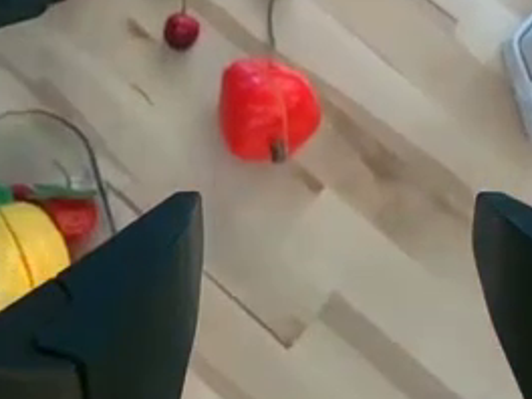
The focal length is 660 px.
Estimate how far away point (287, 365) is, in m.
0.38
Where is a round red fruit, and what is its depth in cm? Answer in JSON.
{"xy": [182, 29], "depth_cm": 40.4}
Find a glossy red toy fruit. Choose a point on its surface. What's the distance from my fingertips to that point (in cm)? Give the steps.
Where the fingertips would meet: pixel (357, 218), depth ≈ 10.9 cm
Glossy red toy fruit: pixel (271, 113), depth ≈ 36.5 cm
Forward = object depth − fingertip depth = 36.5 − 10.9 = 25.6 cm
Right of the fingertips ≈ -2.3 cm
Down from the fingertips ≈ -1.4 cm
Straight-line distance = √(forward² + right² + down²) = √(25.6² + (-2.3)² + (-1.4)²) = 25.7 cm
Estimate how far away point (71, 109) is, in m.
0.40
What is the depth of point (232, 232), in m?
0.39
